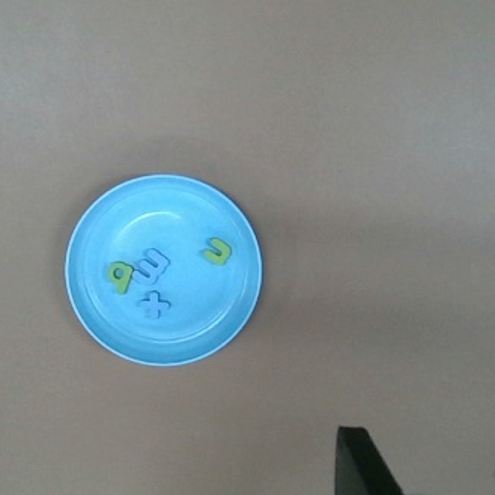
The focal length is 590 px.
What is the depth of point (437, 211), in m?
0.628
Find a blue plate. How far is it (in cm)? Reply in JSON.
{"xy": [163, 262], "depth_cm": 61.4}
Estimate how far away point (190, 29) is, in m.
0.585
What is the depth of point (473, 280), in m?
0.643
